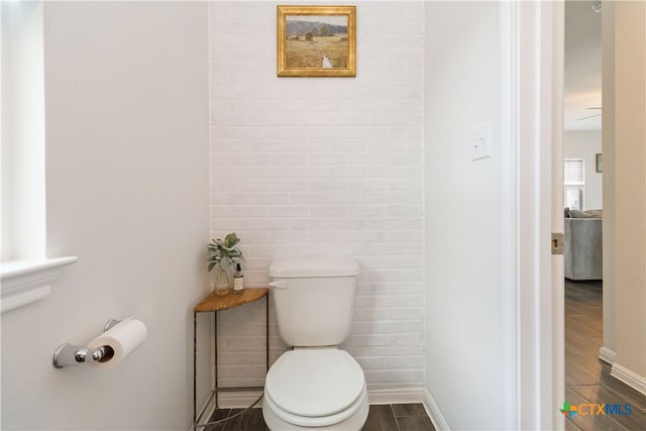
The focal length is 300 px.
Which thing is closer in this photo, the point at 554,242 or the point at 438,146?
the point at 554,242

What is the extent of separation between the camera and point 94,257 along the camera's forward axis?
0.77 meters

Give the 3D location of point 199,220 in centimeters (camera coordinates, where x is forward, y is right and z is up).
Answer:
(142, -58, -2)

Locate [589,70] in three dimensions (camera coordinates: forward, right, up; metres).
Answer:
(3.50, 3.09, 1.68)

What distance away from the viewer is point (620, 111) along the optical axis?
1749 mm

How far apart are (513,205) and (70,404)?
1227 mm

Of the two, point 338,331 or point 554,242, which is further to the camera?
point 338,331

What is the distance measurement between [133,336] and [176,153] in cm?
70

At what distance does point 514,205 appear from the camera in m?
0.86

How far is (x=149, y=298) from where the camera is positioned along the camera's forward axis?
1.01 metres

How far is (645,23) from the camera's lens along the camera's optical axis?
5.21 feet

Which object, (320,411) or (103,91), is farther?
(320,411)

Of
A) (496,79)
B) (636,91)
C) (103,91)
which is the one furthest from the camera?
(636,91)

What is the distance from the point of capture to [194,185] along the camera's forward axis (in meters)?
1.37

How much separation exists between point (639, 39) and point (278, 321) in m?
2.41

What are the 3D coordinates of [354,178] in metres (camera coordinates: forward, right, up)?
(1.58, 0.17, 0.20)

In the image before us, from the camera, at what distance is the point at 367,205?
1586 millimetres

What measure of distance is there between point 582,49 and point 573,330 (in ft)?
8.89

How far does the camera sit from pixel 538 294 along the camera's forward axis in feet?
2.80

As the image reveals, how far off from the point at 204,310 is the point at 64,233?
0.70m

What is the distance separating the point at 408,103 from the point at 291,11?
77 cm

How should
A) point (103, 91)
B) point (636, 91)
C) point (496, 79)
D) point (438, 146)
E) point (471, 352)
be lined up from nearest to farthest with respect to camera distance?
point (103, 91) < point (496, 79) < point (471, 352) < point (438, 146) < point (636, 91)

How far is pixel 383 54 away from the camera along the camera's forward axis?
1.58 metres
